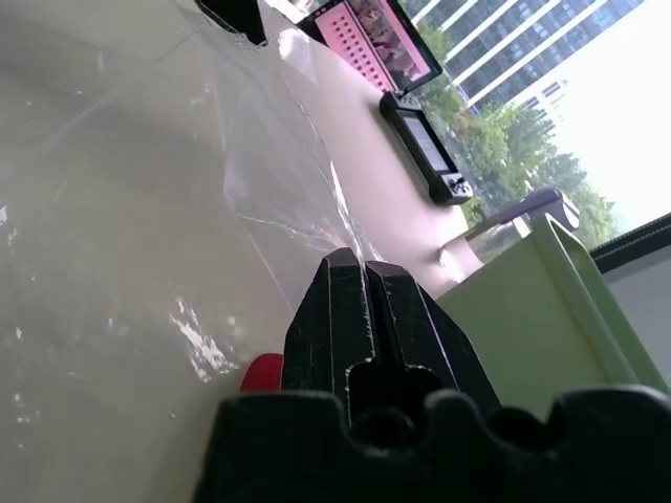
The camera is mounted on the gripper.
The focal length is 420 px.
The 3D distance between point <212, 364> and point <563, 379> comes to 21.0 cm.
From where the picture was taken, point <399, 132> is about 60.2 cm away.
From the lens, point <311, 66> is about 55.3 cm away.
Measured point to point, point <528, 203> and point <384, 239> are 14.7 cm apart.
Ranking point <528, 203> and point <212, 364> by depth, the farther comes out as point <528, 203>.
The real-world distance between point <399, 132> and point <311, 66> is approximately 15.4 cm.
